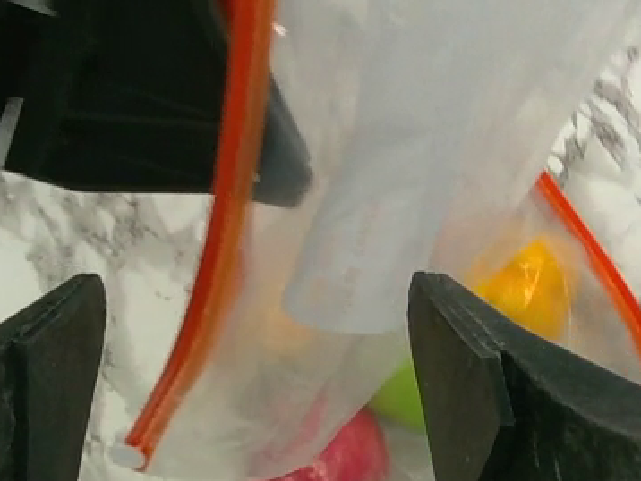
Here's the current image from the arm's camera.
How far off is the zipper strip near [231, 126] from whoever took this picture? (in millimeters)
about 171 mm
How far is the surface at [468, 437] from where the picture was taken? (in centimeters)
about 10.8 cm
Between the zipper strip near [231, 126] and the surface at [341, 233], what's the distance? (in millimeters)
about 47 mm
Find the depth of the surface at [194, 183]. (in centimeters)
about 19.7 cm
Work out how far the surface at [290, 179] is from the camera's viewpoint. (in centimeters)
about 19.6 cm
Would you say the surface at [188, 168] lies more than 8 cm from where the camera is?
yes
